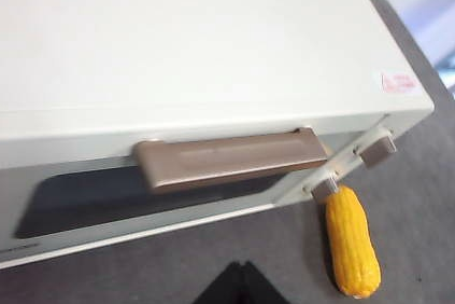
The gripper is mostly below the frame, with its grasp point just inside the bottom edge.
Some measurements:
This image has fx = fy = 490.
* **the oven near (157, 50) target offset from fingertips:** left: 49 mm / up: 42 mm / forward: 184 mm
